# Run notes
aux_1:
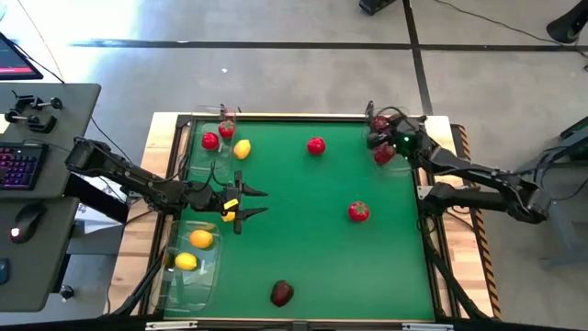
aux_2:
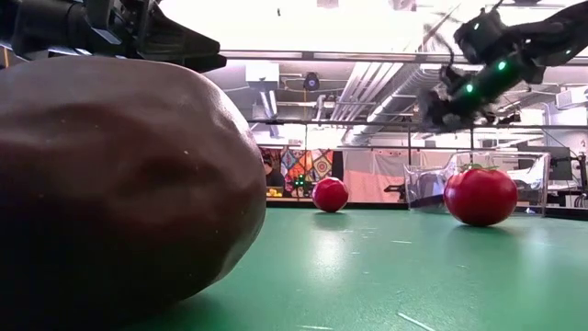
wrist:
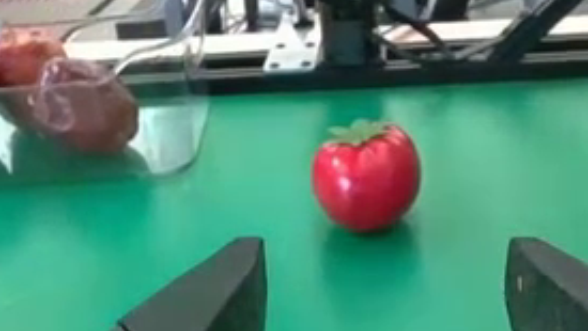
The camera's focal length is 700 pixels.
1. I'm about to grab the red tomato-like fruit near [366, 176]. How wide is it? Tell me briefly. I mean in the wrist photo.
Close to 6.5 centimeters.
